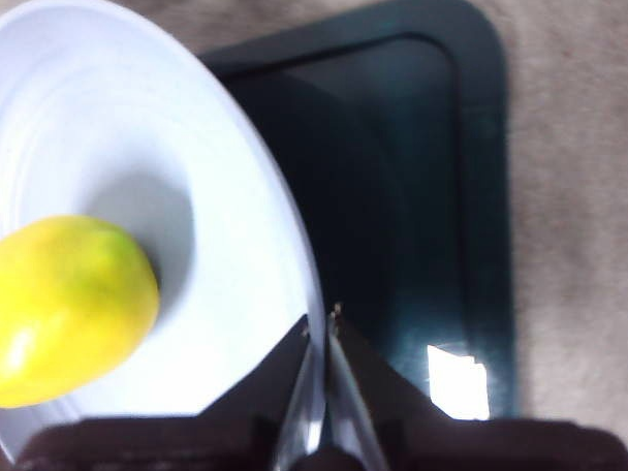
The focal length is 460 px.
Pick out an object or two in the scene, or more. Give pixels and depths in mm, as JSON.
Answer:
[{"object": "plate", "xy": [138, 134], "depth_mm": 163}, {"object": "lemon", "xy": [60, 311], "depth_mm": 139}, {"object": "tray", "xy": [416, 196], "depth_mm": 141}]

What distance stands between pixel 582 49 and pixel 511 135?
27mm

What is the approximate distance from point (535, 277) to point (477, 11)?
75 mm

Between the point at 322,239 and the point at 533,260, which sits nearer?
the point at 533,260

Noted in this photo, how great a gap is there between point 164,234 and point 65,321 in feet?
0.147

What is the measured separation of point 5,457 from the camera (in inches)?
10.54

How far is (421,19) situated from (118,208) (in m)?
0.126

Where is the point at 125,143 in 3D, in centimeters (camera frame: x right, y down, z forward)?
(-6.7, -3.3, 16.7)

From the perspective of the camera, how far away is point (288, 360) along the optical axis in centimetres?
10.0

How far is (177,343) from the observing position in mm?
177

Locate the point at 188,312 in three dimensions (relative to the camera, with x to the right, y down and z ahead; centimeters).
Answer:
(-4.6, 2.8, 17.2)

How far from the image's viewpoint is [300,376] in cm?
9.5

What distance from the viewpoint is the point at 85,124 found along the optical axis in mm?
171

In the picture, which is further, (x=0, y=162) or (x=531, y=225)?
(x=0, y=162)

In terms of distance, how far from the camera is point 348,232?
0.153m

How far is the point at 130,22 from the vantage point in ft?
0.434

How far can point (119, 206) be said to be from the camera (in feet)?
0.586

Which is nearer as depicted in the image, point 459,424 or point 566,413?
point 459,424
